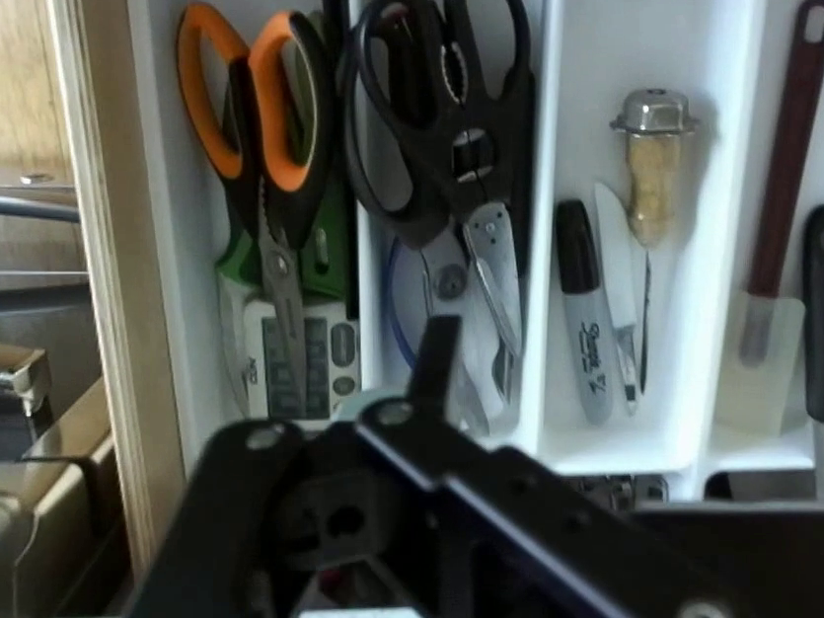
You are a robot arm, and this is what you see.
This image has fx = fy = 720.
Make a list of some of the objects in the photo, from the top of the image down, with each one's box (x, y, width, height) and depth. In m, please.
1. orange-handled scissors: [177, 2, 160, 406]; 0.333 m
2. white knife: [594, 182, 46, 234]; 0.408 m
3. black marker: [555, 199, 67, 226]; 0.412 m
4. white digital timer: [243, 299, 118, 132]; 0.395 m

